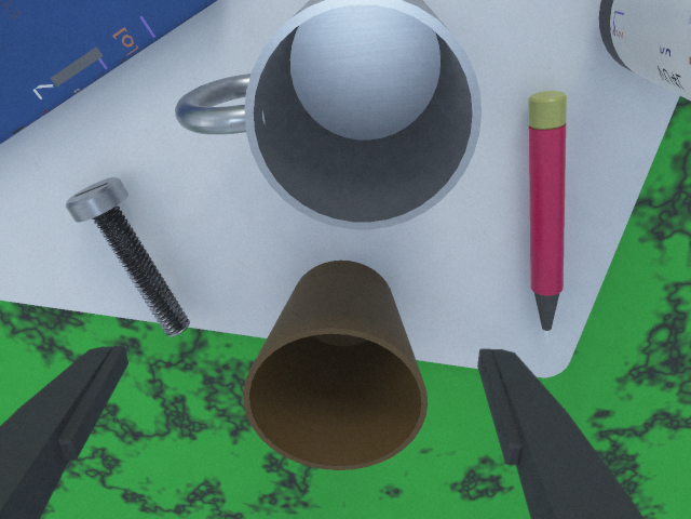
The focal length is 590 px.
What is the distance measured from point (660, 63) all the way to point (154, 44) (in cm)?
22.3

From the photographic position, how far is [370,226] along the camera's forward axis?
0.21 m

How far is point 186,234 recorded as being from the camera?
0.34 meters

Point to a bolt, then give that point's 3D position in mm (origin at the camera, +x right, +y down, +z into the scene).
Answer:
[129,250], at (-117, -5, 318)

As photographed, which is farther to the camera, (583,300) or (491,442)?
(491,442)

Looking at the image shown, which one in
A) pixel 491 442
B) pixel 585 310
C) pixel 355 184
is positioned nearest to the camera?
pixel 355 184

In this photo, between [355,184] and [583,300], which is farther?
[583,300]

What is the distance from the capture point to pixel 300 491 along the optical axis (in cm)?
43.6

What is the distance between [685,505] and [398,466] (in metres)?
0.21

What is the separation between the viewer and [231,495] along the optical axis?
0.44 m

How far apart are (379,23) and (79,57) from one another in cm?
14.2

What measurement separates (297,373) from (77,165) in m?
0.17

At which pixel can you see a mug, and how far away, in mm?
(352, 111), 295 mm

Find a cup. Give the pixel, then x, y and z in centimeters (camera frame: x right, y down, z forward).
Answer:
[337, 375], at (-0.5, 6.8, 34.4)

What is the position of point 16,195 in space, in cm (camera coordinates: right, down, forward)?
(-18.3, -3.6, 32.8)

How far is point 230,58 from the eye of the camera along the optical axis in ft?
0.95

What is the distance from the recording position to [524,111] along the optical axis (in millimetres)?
296

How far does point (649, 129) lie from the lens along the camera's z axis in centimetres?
29.7

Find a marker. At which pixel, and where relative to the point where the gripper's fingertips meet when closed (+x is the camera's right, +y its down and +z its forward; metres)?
[546, 200], offset (0.110, -0.048, 0.186)

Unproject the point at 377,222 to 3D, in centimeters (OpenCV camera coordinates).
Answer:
(1.1, -1.3, 21.3)

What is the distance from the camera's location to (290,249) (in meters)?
0.34
